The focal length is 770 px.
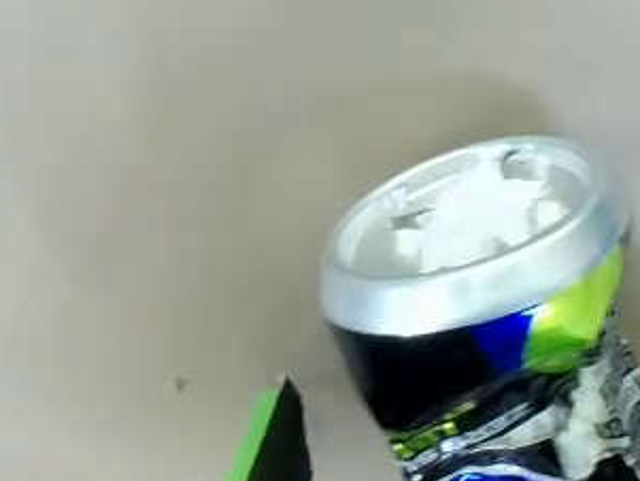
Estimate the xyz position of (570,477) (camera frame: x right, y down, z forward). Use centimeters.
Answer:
(4.0, 3.9, 11.8)

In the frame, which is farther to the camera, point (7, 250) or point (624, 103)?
point (7, 250)

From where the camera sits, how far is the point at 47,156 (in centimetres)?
14.7

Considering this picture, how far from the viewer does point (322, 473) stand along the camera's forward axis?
16.9cm

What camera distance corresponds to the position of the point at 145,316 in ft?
0.517

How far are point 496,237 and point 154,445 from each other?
94mm

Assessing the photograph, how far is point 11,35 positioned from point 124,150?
32mm

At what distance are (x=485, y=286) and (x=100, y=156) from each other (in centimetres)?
7.8

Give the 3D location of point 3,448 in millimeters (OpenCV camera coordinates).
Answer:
(-78, 50, 174)

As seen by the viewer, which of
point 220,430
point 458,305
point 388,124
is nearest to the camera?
point 458,305

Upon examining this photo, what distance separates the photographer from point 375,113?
0.139m

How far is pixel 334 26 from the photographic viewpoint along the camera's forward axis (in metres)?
0.134

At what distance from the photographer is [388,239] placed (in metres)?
0.131

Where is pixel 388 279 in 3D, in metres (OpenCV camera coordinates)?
(0.011, 0.006, 0.121)

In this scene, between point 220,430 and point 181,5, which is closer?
point 181,5

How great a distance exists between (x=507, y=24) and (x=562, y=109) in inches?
0.75

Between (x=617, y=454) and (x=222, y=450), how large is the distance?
87 millimetres

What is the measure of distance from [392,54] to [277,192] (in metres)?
0.034

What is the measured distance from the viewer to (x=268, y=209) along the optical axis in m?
0.147

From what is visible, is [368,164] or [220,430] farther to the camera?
[220,430]

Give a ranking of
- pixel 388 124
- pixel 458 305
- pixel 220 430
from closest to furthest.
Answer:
pixel 458 305, pixel 388 124, pixel 220 430

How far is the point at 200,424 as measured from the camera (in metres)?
0.166

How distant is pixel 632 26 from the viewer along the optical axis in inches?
5.08
